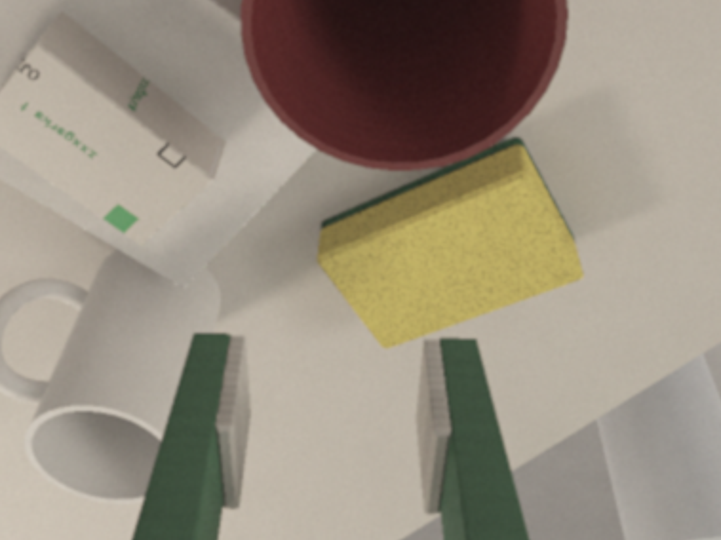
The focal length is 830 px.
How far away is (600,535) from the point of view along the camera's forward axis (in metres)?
1.742

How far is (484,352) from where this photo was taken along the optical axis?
0.453 metres

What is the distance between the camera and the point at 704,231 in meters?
0.394

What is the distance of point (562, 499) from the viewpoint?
166.9 cm

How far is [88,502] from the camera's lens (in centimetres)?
56.1

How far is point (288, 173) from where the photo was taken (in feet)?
1.096

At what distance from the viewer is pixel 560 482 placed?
5.363 ft

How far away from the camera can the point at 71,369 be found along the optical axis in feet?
1.156

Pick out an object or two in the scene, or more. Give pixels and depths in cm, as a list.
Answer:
- mug [103,373]: 34.7 cm
- cup [404,8]: 31.2 cm
- sponge [449,246]: 36.8 cm
